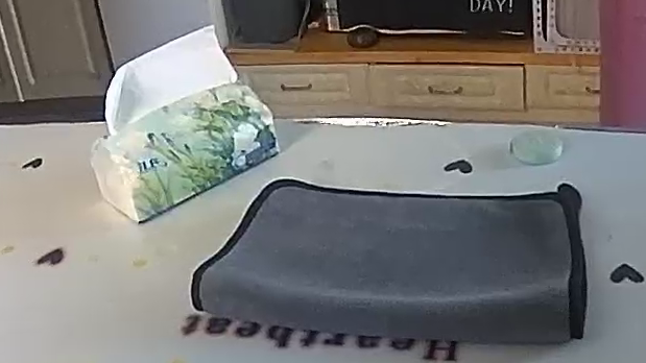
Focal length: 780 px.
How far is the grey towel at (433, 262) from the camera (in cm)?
64.0
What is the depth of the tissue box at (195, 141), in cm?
80.5
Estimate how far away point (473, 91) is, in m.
2.389
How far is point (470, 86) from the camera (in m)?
2.379
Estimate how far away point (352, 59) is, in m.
2.418
